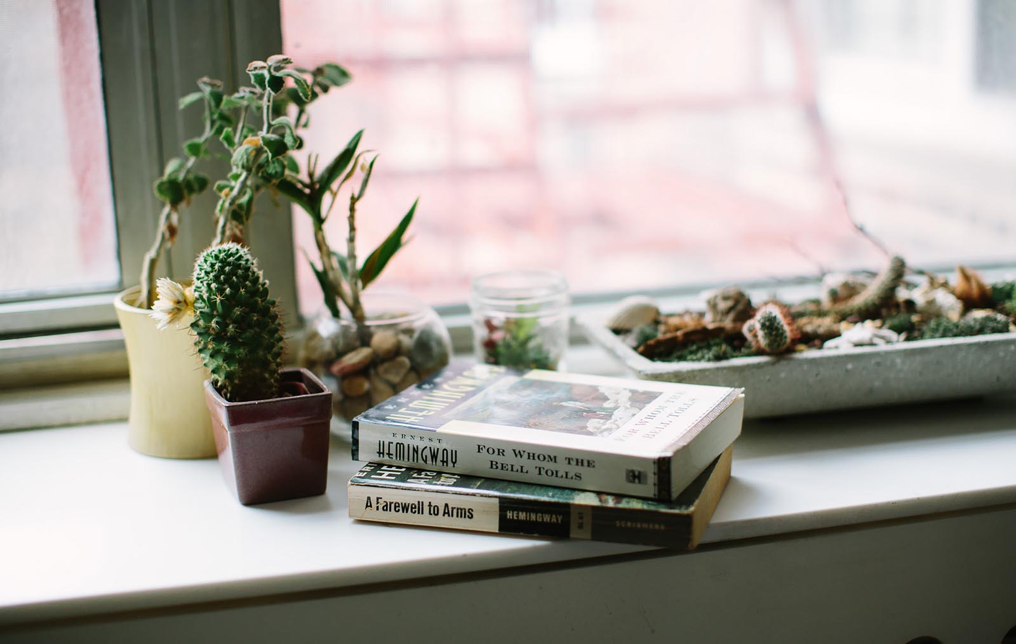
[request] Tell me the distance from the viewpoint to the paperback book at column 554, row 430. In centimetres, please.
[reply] 80
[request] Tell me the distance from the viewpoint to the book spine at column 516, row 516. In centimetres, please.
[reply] 77
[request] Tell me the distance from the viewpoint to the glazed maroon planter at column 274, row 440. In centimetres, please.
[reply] 81
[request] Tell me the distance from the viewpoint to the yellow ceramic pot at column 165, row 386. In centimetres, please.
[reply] 88
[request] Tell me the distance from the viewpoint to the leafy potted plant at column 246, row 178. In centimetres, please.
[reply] 87
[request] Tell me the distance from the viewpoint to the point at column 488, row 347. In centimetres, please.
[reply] 97
